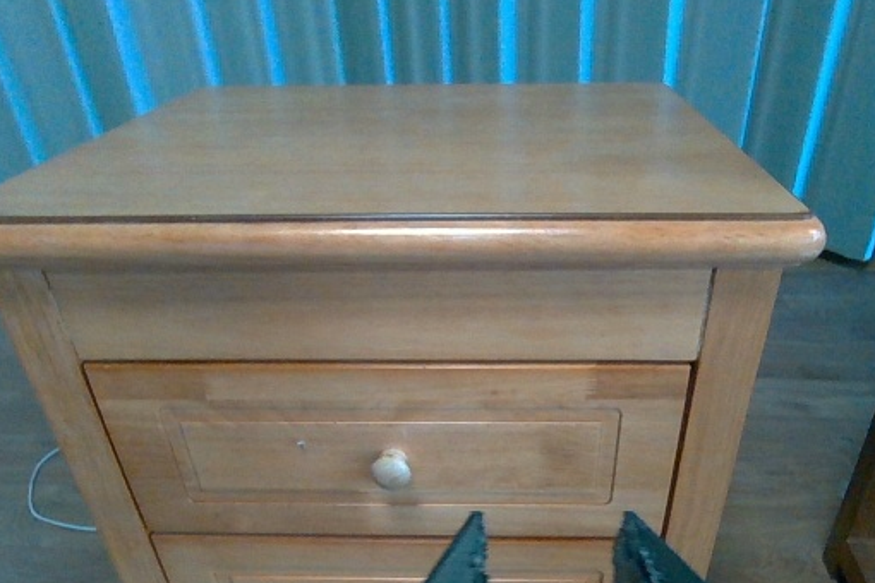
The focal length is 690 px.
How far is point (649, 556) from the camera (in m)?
0.087
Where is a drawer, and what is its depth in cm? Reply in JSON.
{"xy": [230, 448], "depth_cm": 44.7}
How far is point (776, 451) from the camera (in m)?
0.999
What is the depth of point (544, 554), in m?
0.500
